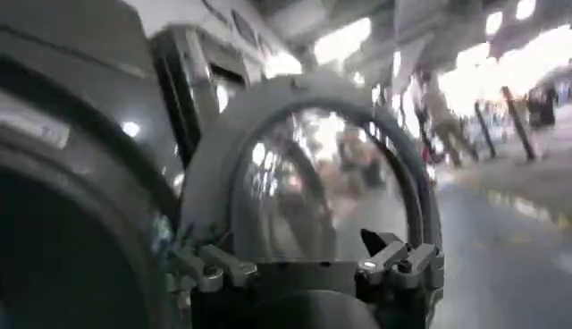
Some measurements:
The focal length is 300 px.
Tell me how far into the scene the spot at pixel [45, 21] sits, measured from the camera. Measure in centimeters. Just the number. 34.6
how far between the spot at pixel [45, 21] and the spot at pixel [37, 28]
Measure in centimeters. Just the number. 1.9
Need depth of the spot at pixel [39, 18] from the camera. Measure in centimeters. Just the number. 34.2
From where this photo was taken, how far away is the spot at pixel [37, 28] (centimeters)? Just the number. 33.4
